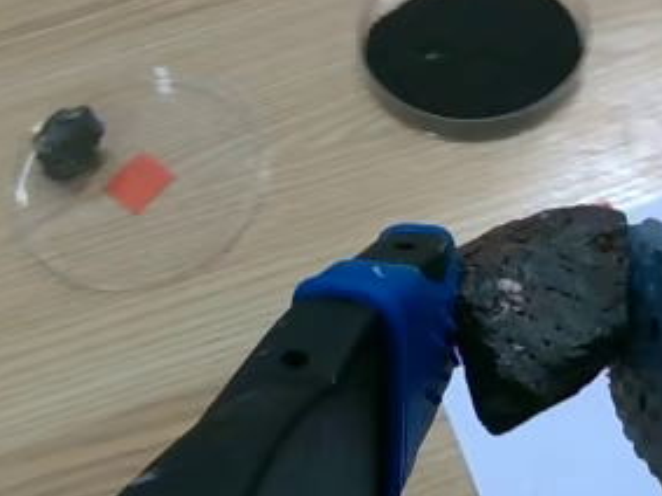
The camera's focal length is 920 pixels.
Question: Quick check: width of the dark rough mineral at (541,312)? Measure in mm. A rough figure will do.
Answer: around 24mm

